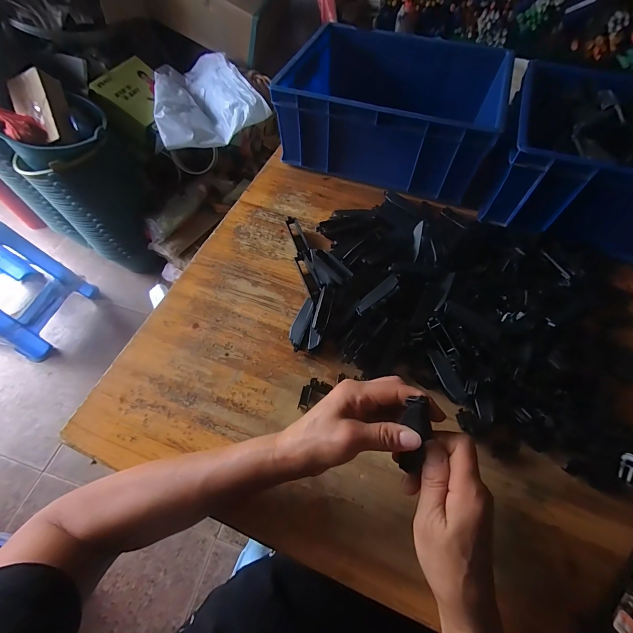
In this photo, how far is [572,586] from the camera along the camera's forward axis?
0.873ft

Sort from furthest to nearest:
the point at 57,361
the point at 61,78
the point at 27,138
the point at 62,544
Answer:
1. the point at 57,361
2. the point at 61,78
3. the point at 27,138
4. the point at 62,544

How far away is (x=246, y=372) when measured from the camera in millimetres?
364

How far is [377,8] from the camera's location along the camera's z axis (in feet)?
4.395

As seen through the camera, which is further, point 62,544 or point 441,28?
point 441,28

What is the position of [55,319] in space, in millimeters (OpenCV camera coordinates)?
(-993, 10, 1161)

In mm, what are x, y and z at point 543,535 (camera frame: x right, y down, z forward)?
(213, 205, 286)

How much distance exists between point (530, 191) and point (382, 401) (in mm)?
381

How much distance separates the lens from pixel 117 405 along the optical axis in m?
0.342

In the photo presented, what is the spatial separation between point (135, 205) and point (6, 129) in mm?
381

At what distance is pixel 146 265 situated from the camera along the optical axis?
134.6 cm

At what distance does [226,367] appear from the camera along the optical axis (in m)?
0.367

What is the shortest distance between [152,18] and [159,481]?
159.9 cm

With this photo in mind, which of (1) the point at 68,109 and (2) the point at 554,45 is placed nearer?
(1) the point at 68,109

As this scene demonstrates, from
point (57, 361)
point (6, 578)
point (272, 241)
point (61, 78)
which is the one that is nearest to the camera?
point (6, 578)

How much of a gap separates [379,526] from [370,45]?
2.407 feet

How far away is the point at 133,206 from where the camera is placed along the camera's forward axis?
117.7 centimetres

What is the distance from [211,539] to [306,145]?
3.416ft

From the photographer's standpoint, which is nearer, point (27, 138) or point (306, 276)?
point (306, 276)

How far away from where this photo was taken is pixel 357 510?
29.6 cm

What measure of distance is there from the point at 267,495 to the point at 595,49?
190.3 cm

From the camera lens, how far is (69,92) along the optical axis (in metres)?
0.954

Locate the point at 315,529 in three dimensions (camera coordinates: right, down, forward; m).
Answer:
(-0.001, 0.201, 0.287)
